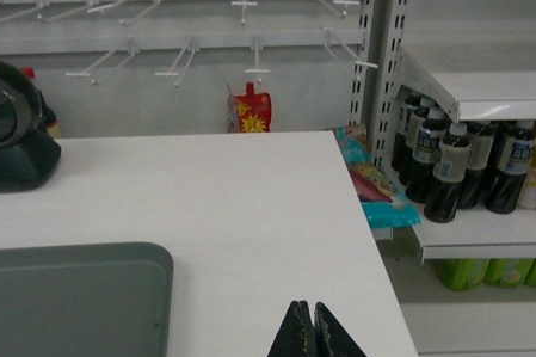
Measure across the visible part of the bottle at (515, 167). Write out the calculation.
Real size ~ 6.1 cm
Edge pixels: (497, 161), (527, 171)
Size in the image = sqrt((527 - 497)**2 + (171 - 161)**2) = 32 px
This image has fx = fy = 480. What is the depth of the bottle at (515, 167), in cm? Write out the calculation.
Distance from the camera = focal length * real size / size in the image = 480 * 6.1 / 32 = 91.5 cm
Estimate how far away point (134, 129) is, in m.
1.114
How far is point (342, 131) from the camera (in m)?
1.115
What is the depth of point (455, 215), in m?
0.995
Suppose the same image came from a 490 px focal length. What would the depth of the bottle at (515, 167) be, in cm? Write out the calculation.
Distance from the camera = focal length * real size / size in the image = 490 * 6.1 / 32 = 93.4 cm
